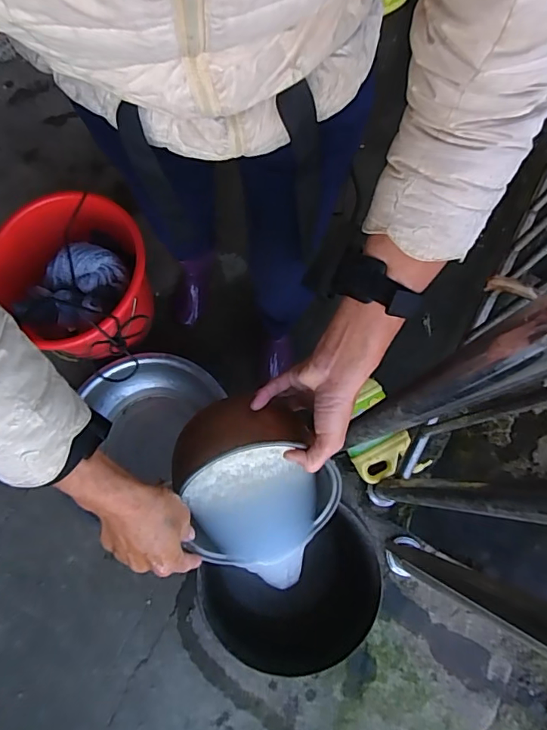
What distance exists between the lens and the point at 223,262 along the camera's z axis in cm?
137.7

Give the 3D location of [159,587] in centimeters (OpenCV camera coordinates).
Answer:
(-28.0, 53.9, 116.8)

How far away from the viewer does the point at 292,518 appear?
0.542m

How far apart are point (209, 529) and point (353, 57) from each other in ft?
1.603

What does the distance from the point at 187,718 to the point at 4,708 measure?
417mm

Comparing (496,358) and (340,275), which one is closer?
(496,358)

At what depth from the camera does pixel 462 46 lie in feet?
0.852

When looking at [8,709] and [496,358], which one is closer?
[496,358]

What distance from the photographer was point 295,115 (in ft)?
1.356

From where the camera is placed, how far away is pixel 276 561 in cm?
53.9

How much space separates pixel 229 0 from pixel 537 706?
1.732 meters

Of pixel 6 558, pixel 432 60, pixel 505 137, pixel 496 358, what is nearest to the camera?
pixel 432 60

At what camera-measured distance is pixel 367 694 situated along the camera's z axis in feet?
3.805

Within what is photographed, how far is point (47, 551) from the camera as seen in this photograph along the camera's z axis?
1194 millimetres

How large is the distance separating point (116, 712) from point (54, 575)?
1.098 feet

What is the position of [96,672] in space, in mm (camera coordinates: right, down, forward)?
(-411, 705, 1100)

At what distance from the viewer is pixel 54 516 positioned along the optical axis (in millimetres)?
1188

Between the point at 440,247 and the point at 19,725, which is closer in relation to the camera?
the point at 440,247

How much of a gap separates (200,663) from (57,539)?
1.508ft

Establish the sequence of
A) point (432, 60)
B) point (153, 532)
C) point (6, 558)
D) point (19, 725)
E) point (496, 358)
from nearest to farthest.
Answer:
point (432, 60), point (496, 358), point (153, 532), point (19, 725), point (6, 558)

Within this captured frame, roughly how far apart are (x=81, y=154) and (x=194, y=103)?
143.9cm

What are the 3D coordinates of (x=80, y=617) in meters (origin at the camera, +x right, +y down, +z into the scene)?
(-0.462, 0.598, 1.131)

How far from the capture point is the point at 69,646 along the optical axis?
1.112 metres
